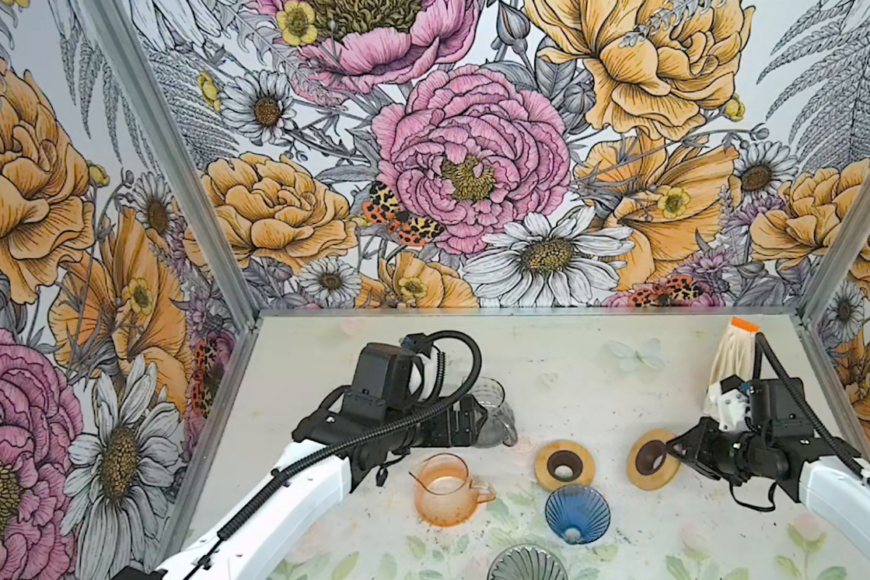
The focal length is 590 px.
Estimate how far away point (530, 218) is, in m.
1.109
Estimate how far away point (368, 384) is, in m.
0.644
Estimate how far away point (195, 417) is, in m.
1.080
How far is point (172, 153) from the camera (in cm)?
96.4
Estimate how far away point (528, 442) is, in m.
1.038
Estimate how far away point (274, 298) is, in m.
1.256
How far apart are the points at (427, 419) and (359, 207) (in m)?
0.631
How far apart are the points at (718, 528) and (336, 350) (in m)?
0.777
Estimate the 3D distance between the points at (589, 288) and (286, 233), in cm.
61.4
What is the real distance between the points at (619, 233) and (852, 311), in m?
0.476
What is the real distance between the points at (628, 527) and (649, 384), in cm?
30.2
